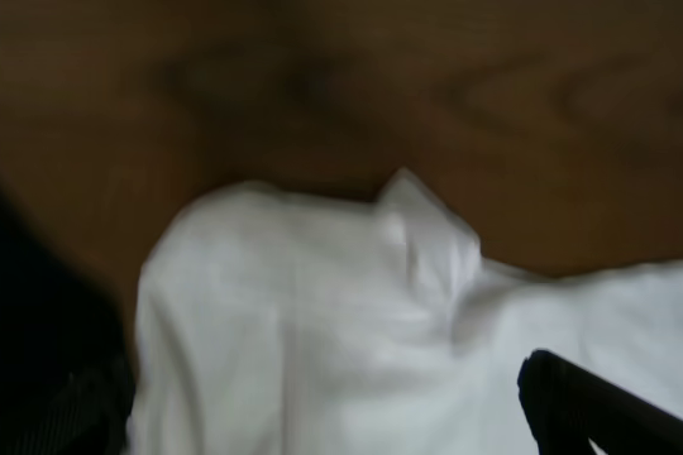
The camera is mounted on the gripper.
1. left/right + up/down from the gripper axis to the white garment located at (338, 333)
right by 0.3 inches / down by 4.1 inches
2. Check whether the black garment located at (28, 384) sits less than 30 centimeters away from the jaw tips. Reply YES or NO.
YES
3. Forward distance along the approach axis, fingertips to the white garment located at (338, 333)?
5.4 inches
